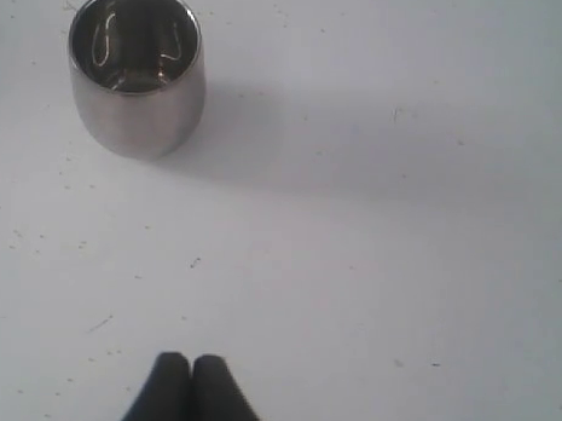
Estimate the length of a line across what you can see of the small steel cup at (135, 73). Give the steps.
Actual span ~ 7.0 cm
Edges: (71, 73), (203, 73)
Apparent span = 203 - 71 = 132 px
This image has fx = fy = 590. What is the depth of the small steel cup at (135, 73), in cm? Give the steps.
Distance from the camera = focal length * actual span / apparent span = 590 * 7.0 / 132 = 31.3 cm
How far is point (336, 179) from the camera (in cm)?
36.6
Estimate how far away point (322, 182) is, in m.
0.36
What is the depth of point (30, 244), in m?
0.35
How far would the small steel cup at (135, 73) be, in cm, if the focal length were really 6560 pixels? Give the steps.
Distance from the camera = focal length * actual span / apparent span = 6560 * 7.0 / 132 = 347.9 cm
